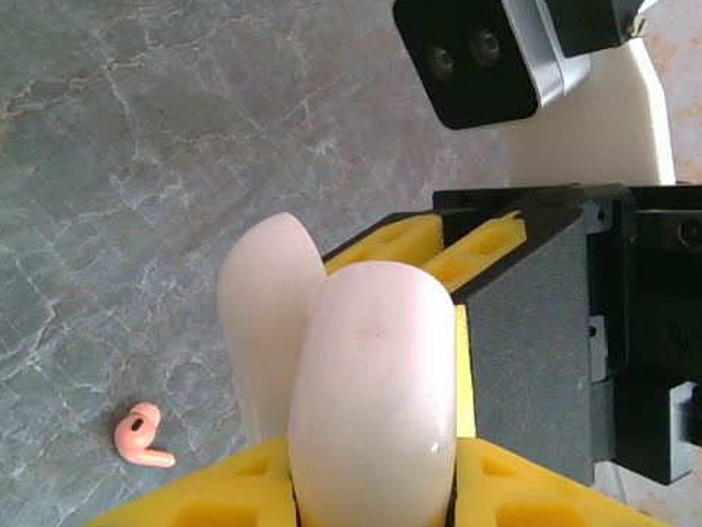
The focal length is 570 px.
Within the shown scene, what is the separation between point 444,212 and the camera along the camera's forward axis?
15.9 cm

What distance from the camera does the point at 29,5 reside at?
24.4cm

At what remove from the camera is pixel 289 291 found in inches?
3.56

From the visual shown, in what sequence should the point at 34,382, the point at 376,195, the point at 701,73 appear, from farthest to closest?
the point at 701,73, the point at 376,195, the point at 34,382

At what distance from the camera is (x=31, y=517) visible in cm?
20.9

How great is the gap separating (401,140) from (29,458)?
349mm

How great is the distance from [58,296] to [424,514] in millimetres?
208

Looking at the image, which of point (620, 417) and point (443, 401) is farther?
point (620, 417)

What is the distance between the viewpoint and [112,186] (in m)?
0.259

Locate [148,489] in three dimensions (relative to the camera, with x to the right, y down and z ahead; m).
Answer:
(-0.086, 0.097, 0.246)

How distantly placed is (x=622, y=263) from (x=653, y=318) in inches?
0.58

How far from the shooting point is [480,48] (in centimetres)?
14.3

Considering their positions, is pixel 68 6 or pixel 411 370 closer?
pixel 411 370

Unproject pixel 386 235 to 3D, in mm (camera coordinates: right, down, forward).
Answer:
(10, -8, 159)

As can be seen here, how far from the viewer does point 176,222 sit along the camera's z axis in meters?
0.282

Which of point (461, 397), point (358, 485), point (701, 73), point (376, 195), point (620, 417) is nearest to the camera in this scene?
point (358, 485)

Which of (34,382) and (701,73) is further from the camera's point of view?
(701,73)

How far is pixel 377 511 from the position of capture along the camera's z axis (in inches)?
2.53

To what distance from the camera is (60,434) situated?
22.2 centimetres

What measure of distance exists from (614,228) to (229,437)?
0.217 meters

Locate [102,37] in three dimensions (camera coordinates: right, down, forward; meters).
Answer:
(-0.116, -0.106, 0.268)

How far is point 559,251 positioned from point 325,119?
0.987ft

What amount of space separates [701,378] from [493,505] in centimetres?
8.2
